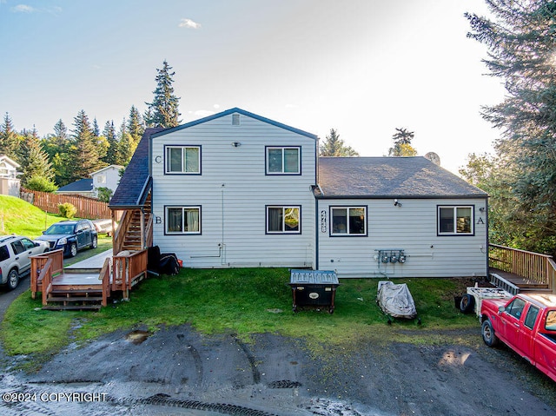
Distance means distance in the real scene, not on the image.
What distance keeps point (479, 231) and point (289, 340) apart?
31.9 feet

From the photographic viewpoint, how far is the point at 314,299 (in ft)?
30.7

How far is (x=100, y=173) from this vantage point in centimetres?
4153

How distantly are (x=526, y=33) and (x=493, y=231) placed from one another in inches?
381

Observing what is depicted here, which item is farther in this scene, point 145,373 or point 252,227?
point 252,227

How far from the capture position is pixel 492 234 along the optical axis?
1731 cm

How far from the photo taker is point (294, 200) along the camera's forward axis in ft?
45.6

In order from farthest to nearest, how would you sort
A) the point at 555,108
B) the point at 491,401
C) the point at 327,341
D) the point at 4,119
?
1. the point at 4,119
2. the point at 555,108
3. the point at 327,341
4. the point at 491,401

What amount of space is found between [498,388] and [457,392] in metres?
0.80

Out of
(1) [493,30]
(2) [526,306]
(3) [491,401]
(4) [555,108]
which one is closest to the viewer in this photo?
(3) [491,401]

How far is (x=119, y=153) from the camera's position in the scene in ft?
177

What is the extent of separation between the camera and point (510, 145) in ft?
44.7

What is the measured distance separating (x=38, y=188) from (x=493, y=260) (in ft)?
133

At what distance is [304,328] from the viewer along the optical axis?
8258 mm

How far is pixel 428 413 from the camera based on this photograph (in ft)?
15.7

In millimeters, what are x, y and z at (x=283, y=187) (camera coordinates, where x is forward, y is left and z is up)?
(13922, -252, 931)

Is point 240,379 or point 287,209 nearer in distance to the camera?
point 240,379

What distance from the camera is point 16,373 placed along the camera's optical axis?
19.1ft

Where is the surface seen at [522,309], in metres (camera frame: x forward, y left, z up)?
(6.18, -4.84, -2.01)

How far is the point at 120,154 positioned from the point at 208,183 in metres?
47.3

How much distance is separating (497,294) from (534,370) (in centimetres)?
333

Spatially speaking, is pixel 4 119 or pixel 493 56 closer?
pixel 493 56

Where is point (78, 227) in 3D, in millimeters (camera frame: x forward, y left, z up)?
(16750, 10712, -1027)
